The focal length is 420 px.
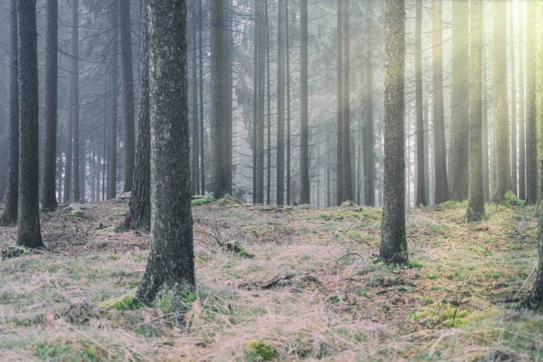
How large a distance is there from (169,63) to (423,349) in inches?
125

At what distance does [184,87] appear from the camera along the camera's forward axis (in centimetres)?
399

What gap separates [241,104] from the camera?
32.4 m

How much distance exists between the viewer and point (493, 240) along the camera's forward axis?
23.0 ft

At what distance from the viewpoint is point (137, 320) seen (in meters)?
3.51

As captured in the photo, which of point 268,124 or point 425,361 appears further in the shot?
point 268,124

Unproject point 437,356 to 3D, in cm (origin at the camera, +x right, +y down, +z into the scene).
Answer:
(109, 115, 274)

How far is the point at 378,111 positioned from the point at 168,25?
2502cm

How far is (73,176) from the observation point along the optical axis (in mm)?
24141

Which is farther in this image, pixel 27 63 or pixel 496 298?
pixel 27 63

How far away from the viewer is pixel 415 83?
1573 cm

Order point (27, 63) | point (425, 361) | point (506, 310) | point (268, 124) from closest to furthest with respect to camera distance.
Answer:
1. point (425, 361)
2. point (506, 310)
3. point (27, 63)
4. point (268, 124)

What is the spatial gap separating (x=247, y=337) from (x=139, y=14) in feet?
70.3

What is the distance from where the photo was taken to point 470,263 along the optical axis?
528 cm

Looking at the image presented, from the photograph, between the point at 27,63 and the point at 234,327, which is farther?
the point at 27,63

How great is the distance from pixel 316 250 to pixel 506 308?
3.17 m

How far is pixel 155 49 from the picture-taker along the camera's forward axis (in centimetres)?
390

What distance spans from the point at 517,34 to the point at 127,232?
107 ft

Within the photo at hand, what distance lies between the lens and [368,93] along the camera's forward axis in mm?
21375

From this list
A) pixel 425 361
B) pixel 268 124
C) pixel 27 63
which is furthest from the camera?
pixel 268 124

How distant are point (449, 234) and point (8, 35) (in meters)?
34.7

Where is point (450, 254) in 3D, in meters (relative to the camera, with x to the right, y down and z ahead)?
(2.57, 1.05, 5.97)

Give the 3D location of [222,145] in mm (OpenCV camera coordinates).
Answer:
(-1789, -1310, 15352)
